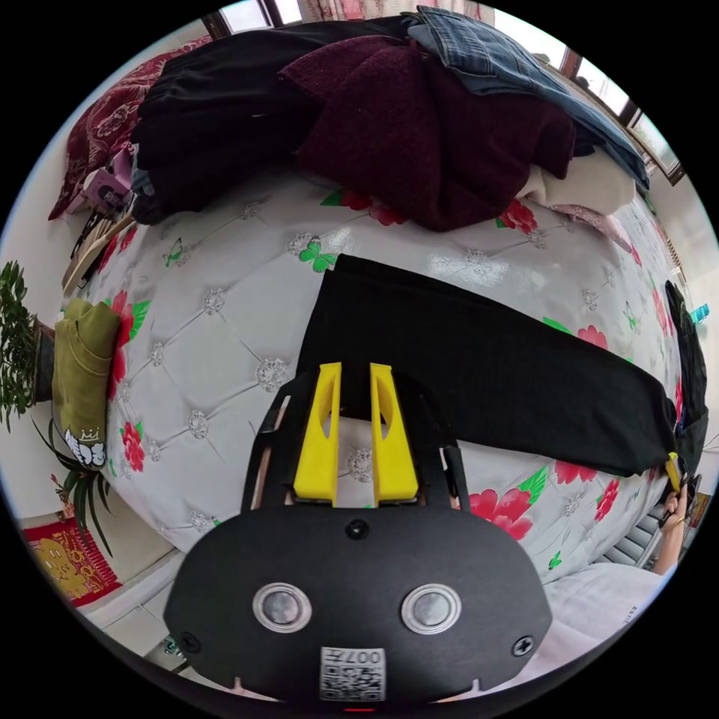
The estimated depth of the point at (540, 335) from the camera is 174 mm.
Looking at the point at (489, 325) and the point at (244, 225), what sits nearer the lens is the point at (489, 325).
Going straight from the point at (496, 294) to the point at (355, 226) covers 167 mm.
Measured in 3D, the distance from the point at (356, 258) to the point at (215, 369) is 188 mm.
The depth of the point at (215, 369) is 195 mm.
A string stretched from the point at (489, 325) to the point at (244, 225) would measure 312 mm.
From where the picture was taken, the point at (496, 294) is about 186 mm away.
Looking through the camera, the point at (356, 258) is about 195 mm away.
